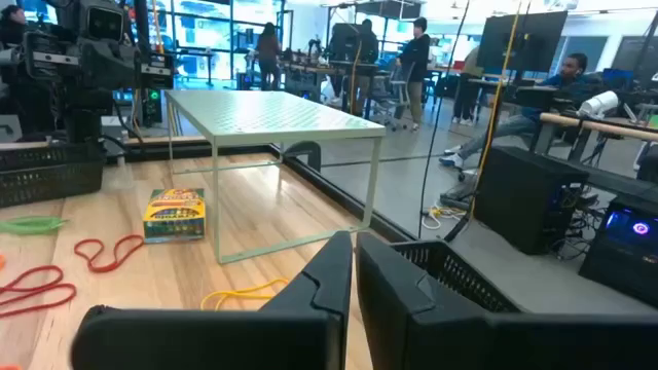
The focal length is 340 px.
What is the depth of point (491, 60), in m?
2.852
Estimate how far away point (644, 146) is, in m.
2.317
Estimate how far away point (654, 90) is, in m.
2.078
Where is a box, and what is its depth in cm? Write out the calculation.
Pixel: (175, 216)
Endpoints: (144, 215), (205, 215)
Apparent size = 205 - 144 = 61 px
Physical size: about 7.3 cm
Depth = focal length * physical size / apparent size = 340 * 7.3 / 61 = 40.7 cm
